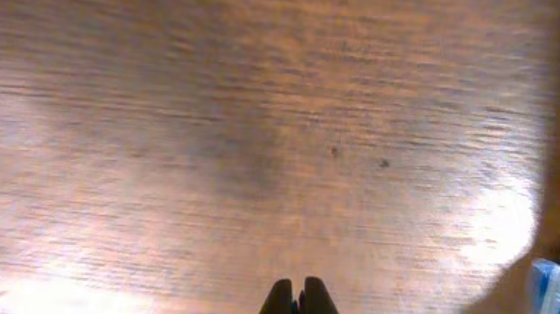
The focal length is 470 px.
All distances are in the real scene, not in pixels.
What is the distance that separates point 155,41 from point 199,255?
0.055m

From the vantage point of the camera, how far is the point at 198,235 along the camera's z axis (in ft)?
0.376

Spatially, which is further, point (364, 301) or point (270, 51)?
point (364, 301)

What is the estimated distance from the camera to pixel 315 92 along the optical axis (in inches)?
3.52

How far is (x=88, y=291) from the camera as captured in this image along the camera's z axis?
13.2cm

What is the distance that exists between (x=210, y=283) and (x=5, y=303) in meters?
0.065

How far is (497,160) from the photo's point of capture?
3.60 inches

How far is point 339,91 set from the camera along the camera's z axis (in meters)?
0.089

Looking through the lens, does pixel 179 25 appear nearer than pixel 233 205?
Yes

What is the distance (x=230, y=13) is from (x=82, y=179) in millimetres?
55

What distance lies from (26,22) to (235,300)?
8.1 centimetres

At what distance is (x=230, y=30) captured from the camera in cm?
8.5

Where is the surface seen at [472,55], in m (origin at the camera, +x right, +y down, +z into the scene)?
(0.034, -0.018, 0.081)

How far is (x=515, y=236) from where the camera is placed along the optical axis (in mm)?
101

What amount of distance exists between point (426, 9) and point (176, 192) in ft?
0.217

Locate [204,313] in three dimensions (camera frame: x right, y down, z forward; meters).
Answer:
(-0.020, 0.043, 0.130)

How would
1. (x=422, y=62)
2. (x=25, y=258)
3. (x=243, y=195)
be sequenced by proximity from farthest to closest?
(x=25, y=258), (x=243, y=195), (x=422, y=62)

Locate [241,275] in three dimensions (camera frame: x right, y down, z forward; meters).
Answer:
(-0.009, 0.030, 0.120)

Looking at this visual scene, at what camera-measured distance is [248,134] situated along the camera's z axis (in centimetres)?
9.7

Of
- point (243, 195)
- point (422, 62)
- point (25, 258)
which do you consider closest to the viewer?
point (422, 62)

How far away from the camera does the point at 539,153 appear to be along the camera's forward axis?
8.9 cm

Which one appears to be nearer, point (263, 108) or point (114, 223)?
point (263, 108)

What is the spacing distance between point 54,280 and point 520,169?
0.121 meters
